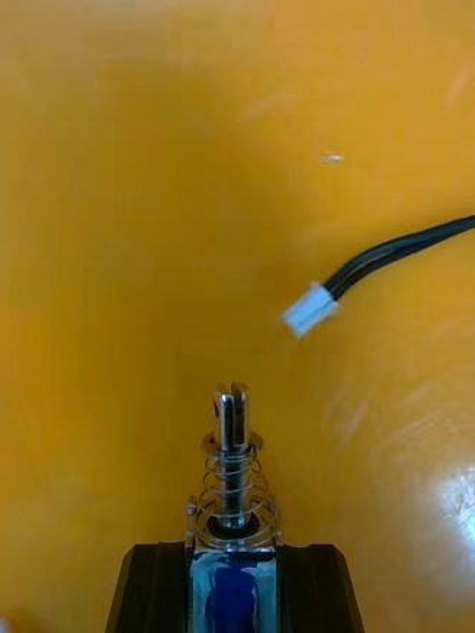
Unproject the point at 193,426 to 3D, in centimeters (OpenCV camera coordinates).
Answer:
(-0.8, 2.0, 10.7)

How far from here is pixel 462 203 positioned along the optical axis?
0.10 m

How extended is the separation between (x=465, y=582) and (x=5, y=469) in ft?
0.33

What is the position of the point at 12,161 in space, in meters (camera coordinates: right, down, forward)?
(-0.035, -0.024, 0.088)

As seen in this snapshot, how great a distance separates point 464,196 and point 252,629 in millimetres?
79

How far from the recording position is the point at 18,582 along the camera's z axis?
0.12m

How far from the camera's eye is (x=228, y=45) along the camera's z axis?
0.278ft

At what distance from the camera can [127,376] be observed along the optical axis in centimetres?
10.3

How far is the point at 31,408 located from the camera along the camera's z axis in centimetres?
10.4

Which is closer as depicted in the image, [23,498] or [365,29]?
[365,29]

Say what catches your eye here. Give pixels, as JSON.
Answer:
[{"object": "plug-ended black cable", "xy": [313, 311]}]

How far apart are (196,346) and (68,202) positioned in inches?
1.28

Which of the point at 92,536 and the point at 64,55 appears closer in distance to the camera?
the point at 64,55

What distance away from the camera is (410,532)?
0.392ft

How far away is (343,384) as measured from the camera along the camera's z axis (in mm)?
106

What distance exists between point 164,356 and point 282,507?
40 mm

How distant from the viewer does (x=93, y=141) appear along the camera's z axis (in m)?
0.09
